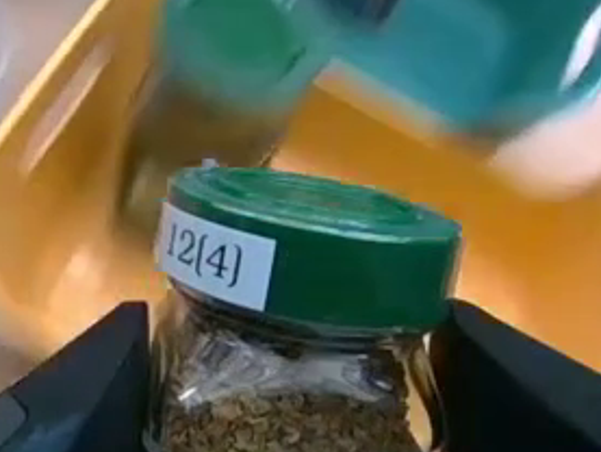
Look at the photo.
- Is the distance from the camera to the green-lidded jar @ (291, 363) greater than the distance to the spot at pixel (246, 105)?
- No
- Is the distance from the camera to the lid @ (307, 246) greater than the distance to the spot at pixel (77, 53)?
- No
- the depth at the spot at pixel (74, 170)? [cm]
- 23.6 cm
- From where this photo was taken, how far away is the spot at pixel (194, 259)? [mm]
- 89 mm
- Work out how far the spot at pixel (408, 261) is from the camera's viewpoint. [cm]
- 8.7 cm
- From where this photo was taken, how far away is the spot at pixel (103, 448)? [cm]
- 7.0 cm
